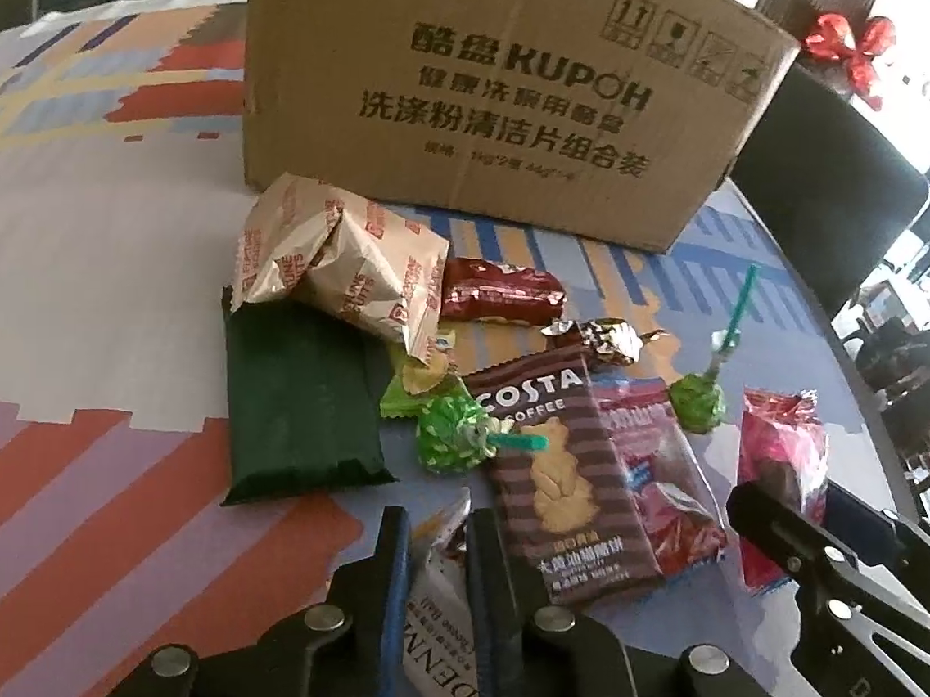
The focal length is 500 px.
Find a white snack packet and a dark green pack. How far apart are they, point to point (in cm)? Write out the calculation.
White snack packet: pixel (444, 626), depth ≈ 11.3 cm
Dark green pack: pixel (297, 413), depth ≈ 15.4 cm
Difference across the image ≈ 6.8 cm
Depth difference = 15.4 - 11.3 = 4.1 cm
Total distance = √(difference across the image² + depth difference²) = √(6.8² + 4.1²) = 7.9 cm
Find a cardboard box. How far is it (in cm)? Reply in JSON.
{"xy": [485, 61], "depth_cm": 16.7}
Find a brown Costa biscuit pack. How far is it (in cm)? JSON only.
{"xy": [559, 487], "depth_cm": 15.3}
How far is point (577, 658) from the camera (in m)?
0.066
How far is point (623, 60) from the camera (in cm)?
16.1
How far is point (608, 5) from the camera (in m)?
0.141
